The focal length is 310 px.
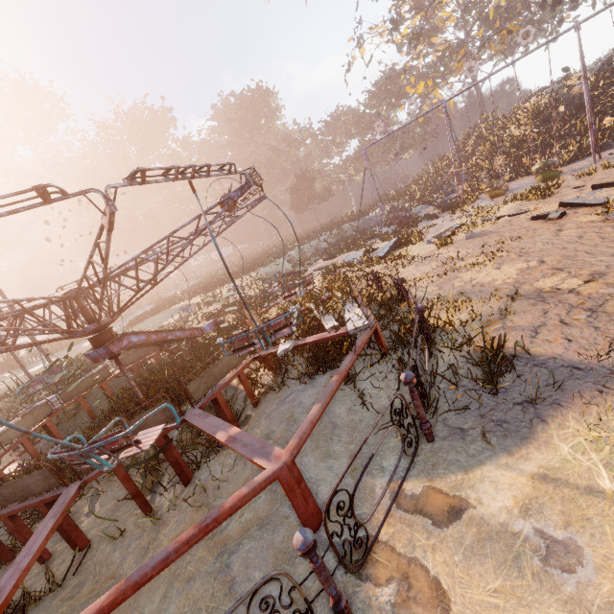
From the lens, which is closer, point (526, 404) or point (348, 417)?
point (526, 404)

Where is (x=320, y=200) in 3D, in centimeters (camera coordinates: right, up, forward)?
(214, 1627, 4712)

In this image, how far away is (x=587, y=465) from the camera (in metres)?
2.74

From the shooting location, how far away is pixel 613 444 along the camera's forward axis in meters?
2.78

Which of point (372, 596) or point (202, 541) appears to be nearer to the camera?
point (372, 596)

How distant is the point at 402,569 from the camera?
269 cm

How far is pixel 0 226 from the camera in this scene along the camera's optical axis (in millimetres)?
45000

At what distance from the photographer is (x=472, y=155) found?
89.1 ft

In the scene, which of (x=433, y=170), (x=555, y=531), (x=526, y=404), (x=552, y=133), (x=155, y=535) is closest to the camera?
(x=555, y=531)

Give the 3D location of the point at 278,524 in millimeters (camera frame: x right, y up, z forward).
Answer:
(-329, -2526, 3568)

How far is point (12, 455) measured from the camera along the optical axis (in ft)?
35.7

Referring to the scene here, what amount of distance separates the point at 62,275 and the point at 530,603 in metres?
75.7

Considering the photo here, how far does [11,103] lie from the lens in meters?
48.3

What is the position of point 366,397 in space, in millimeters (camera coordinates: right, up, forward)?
(945, -1452, 4918)

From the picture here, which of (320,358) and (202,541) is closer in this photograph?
(202,541)

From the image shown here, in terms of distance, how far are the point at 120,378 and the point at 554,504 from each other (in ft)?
43.4

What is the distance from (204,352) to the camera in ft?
33.1

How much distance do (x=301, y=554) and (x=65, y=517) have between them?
456cm

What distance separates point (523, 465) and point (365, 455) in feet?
5.65

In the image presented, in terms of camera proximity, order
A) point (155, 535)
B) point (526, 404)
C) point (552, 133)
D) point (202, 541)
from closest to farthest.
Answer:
point (526, 404) → point (202, 541) → point (155, 535) → point (552, 133)

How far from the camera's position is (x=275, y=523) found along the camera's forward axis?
11.8 ft

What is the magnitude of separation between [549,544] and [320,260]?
21081 mm

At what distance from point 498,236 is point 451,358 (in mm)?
7960
